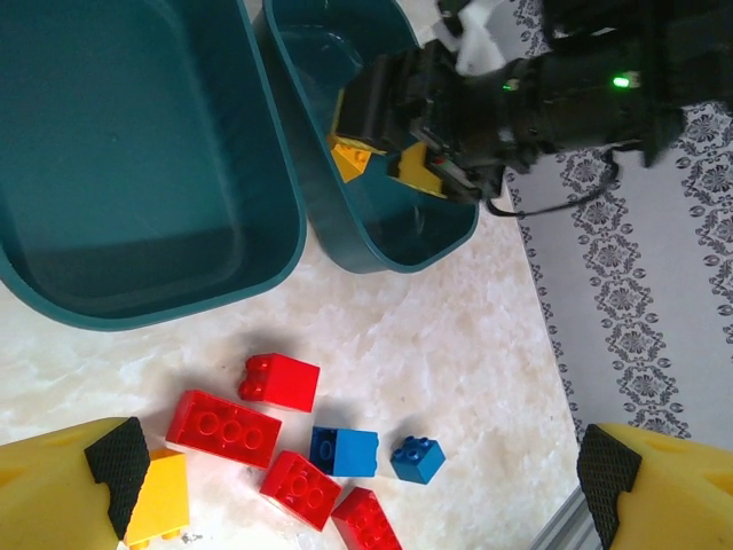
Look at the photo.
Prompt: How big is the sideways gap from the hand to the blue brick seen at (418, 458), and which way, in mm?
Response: Looks like 46 mm to the right.

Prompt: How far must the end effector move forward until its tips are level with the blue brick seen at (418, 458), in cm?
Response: It's 19.5 cm.

